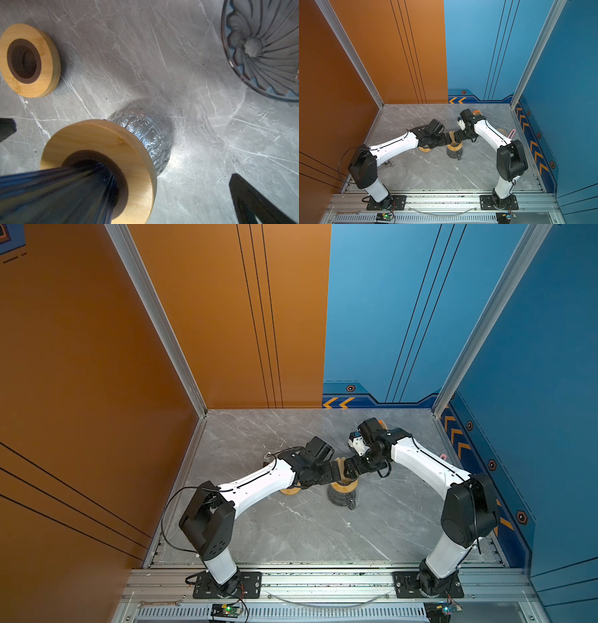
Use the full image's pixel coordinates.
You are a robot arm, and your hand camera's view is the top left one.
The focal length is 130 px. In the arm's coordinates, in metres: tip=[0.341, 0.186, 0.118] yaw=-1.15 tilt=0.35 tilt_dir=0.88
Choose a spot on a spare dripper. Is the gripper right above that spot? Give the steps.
Spare dripper: pixel (284, 48)
Where the gripper would land: (177, 132)
Offset right in the picture ~ 0.133 m
Offset up in the picture ~ 0.109 m
Picture right, in the arm's axes = (cos(yaw), sin(yaw)) = (cos(-1.15), sin(-1.15)) = (0.408, -0.913)
Picture up, in the arm's axes = (-sin(yaw), cos(yaw)) = (0.913, 0.408)
Move = offset right * picture right + offset up * picture up = 0.133 * (0.408, -0.913) + 0.109 * (0.913, 0.408) = (0.154, -0.077) m
Target = tip + move = (0.341, 0.186) + (0.154, -0.077) = (0.495, 0.109) m
Distance to move = sqrt(0.154**2 + (-0.077)**2) = 0.172 m
Lined up (within 0.02 m)? 0.172 >= 0.02, so no
